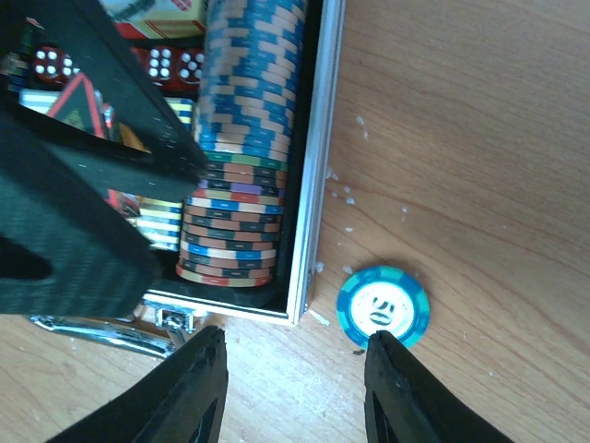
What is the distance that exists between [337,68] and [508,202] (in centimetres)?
9.1

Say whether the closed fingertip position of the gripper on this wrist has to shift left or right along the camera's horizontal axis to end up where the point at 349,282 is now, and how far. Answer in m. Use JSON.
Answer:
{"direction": "right", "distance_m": 0.023}

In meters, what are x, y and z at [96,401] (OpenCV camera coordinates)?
(-0.113, 0.103, 0.202)

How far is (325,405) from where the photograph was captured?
0.561 feet

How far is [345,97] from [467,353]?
0.125 meters

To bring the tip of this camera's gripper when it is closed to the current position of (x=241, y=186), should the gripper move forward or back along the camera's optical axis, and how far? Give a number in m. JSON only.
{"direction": "forward", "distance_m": 0.035}

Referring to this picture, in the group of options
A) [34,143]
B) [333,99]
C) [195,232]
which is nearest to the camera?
[34,143]

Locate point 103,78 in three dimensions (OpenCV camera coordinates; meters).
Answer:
(-0.045, -0.033, 0.083)

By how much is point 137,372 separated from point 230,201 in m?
0.126

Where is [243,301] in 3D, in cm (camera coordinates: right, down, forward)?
(-1.9, 3.1, 13.7)

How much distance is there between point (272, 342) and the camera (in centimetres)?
17.6

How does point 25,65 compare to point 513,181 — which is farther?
point 25,65

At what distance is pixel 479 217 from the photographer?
0.152 metres

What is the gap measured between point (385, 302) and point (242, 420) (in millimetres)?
96

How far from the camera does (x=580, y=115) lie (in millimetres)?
142

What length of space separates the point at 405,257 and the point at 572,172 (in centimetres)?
7.4

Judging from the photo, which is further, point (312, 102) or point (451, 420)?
point (312, 102)

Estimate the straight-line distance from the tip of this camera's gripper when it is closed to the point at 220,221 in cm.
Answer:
5.5

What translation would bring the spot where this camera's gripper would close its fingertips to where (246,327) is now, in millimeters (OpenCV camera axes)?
(-25, 21, 83)

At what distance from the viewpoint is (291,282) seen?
0.138 metres

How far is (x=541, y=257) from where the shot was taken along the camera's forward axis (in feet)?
0.482

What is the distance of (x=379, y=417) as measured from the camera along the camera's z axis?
0.081 m

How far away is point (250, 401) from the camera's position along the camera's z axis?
0.591 ft

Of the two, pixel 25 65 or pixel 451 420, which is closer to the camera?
pixel 451 420

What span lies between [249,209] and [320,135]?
0.128ft

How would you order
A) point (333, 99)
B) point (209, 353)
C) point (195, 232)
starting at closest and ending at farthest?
point (209, 353) → point (195, 232) → point (333, 99)

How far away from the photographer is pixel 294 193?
0.144 metres
